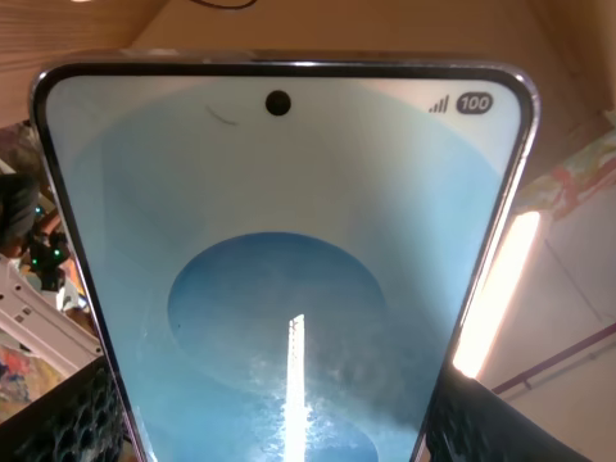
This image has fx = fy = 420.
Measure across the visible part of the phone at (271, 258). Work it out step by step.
Physical size ≈ 7.2 cm
Edges: (78, 258), (489, 258)
Size in the image = 489 - 78 = 411 px
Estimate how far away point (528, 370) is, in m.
1.999
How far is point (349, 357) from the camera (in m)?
0.083
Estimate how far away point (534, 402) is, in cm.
193.1
